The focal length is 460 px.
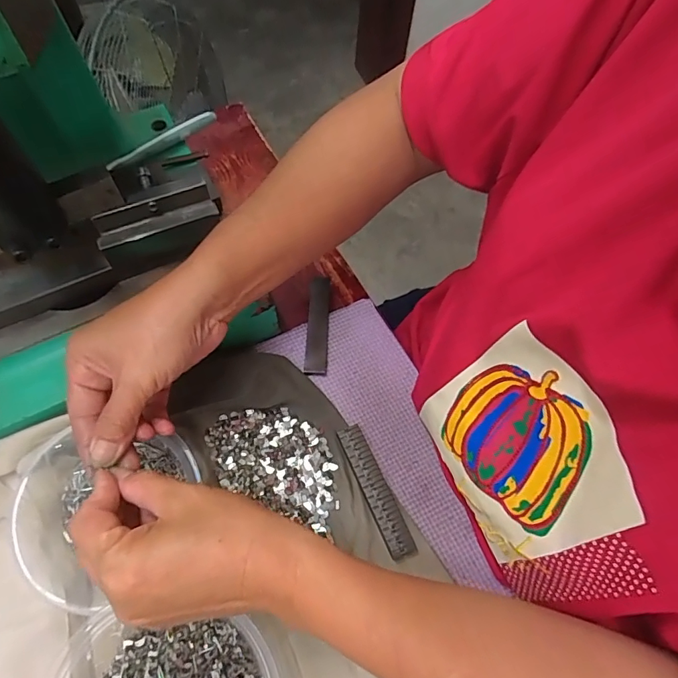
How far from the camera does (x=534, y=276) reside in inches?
9.27

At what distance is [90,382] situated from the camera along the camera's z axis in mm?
259

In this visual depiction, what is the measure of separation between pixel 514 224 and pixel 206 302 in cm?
17.7

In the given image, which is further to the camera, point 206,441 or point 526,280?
point 206,441

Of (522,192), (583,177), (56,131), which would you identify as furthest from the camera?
(56,131)

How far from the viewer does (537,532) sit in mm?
253

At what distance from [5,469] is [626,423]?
38.2 centimetres

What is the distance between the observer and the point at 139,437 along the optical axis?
0.881 feet

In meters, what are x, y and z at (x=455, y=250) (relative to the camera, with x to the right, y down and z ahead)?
(0.336, -0.256, 1.367)

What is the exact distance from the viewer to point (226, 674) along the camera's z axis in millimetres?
277

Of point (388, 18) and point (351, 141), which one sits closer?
point (351, 141)

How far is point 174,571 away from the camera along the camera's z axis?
0.196 m

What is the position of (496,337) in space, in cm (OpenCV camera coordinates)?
(8.8, 0.0, 26.4)

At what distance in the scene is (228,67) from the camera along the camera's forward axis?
5.727ft

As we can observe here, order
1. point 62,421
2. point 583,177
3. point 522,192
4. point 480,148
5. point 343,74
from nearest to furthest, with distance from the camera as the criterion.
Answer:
point 583,177, point 522,192, point 480,148, point 62,421, point 343,74

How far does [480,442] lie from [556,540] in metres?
0.069

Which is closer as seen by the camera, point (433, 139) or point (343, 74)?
point (433, 139)

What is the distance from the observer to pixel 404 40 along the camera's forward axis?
4.782ft

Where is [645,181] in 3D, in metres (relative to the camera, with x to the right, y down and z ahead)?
(0.126, -0.064, 0.198)

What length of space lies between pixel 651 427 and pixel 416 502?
0.186m

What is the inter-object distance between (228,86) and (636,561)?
1.913 meters

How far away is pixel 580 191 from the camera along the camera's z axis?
219mm

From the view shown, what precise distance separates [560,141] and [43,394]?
1.192 feet
